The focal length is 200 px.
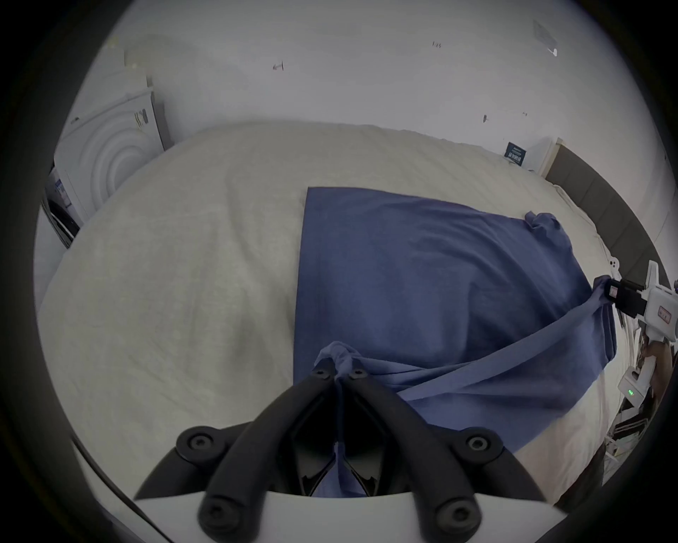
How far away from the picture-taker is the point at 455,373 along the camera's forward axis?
0.433 ft

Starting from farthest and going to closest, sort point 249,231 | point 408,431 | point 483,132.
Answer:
point 483,132
point 249,231
point 408,431

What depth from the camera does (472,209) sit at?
0.892ft

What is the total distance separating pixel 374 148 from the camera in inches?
16.94

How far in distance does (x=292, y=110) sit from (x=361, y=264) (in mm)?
861

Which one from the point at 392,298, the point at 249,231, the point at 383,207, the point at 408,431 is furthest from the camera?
the point at 383,207

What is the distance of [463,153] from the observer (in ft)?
1.822

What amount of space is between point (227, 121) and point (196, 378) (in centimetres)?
102.9

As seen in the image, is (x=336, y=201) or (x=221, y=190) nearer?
(x=336, y=201)

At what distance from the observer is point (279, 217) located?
23.5 centimetres

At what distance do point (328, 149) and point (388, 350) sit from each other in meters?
0.432

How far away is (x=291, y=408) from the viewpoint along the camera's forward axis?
0.063 m

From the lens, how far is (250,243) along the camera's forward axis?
20.7 centimetres

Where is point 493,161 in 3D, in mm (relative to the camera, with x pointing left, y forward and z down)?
(-648, 594, -470)

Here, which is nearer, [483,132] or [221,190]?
[221,190]

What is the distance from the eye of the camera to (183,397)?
10.9cm

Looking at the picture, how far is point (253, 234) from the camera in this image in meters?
0.215

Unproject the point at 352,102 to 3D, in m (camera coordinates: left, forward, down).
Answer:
(-0.055, 0.647, -0.715)

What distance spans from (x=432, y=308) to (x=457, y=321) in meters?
0.029

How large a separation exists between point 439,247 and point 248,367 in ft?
0.748

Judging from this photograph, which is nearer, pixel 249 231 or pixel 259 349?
pixel 259 349

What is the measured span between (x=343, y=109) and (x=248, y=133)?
0.430 meters

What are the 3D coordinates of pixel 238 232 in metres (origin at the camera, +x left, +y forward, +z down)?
(0.119, 0.216, -0.047)
